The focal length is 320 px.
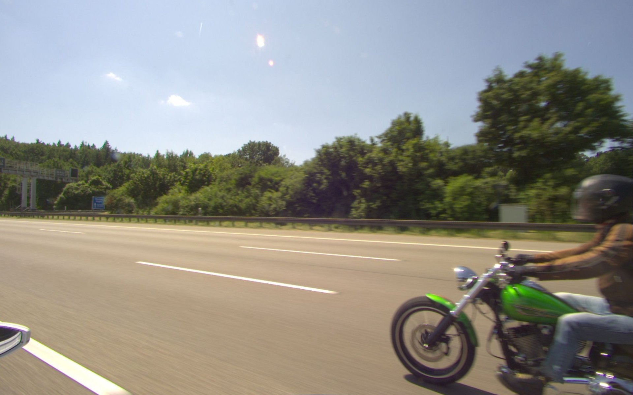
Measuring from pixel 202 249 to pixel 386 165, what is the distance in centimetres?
1481

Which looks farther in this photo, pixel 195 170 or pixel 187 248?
pixel 195 170

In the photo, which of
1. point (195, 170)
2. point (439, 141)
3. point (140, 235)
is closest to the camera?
point (140, 235)

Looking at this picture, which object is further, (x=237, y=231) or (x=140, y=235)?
(x=237, y=231)

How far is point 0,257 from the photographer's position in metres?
9.48

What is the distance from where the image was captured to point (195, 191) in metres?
36.4

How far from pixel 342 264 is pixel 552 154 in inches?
853

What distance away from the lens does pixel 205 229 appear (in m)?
19.8

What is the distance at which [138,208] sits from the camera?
39.2 meters

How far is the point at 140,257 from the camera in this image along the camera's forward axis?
9.42 metres

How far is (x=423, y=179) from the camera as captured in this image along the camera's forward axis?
21442 millimetres

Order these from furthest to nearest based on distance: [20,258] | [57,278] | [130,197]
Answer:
1. [130,197]
2. [20,258]
3. [57,278]

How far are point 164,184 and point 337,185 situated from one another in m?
25.7

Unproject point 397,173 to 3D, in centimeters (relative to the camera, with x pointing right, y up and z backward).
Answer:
(565, 206, -2280)

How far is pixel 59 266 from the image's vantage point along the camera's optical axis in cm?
814

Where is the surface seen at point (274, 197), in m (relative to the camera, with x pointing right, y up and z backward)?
(-3.63, 0.49, -27.72)

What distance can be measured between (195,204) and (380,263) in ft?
95.2

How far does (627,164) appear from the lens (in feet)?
57.3

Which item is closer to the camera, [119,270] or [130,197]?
[119,270]

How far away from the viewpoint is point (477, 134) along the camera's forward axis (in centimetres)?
2369

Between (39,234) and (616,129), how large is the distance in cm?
3094

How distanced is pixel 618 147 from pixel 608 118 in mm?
1786

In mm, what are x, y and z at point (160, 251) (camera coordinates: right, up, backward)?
(-5144, -1515, -10654)
